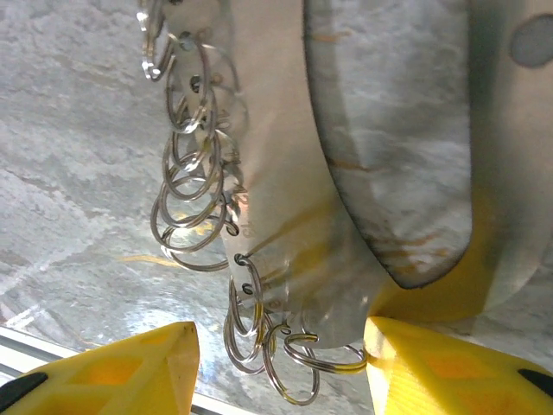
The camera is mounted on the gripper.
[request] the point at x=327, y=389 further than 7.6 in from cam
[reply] No.
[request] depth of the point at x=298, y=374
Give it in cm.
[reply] About 11.5 cm.
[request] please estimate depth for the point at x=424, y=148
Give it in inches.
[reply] About 2.8 in.
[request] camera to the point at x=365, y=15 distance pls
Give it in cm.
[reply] About 6.7 cm.
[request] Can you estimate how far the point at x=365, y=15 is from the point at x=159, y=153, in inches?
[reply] About 2.7 in.
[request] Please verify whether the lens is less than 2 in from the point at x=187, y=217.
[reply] No.
